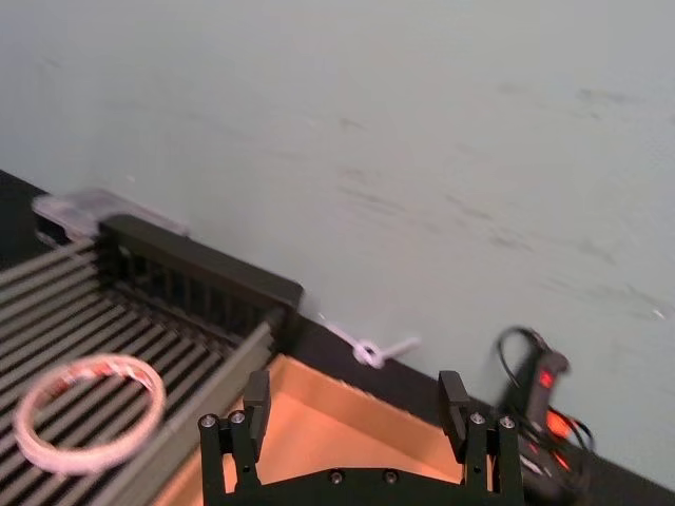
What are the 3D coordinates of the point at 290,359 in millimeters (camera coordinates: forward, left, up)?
(354, 42, -86)

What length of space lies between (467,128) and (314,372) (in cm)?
23.2

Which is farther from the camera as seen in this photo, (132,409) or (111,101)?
(111,101)

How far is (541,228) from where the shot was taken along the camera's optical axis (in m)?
0.320

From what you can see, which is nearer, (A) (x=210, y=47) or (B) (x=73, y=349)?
(B) (x=73, y=349)

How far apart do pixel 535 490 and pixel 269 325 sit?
0.237m

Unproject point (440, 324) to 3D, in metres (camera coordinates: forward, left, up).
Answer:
(0.394, -0.095, -0.062)

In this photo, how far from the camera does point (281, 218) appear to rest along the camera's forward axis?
1.432 ft

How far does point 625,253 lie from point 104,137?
572 mm

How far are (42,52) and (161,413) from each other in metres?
0.490

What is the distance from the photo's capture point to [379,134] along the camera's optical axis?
35.4cm

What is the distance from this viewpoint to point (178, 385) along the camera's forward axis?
34.7cm

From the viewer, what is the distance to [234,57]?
1.291 feet

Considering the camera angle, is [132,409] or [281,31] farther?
[281,31]

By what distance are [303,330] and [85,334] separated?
0.676 ft

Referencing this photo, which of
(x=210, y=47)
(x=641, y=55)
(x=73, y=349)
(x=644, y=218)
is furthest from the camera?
(x=210, y=47)

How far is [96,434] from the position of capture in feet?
0.976

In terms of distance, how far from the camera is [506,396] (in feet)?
1.268

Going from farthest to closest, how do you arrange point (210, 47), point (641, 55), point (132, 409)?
1. point (210, 47)
2. point (132, 409)
3. point (641, 55)

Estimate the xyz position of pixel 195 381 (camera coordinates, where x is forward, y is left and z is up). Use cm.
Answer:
(35.2, 12.3, -10.4)

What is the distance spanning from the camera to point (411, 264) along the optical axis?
1.261 feet

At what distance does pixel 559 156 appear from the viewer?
0.974 feet

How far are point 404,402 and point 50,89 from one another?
23.02 inches
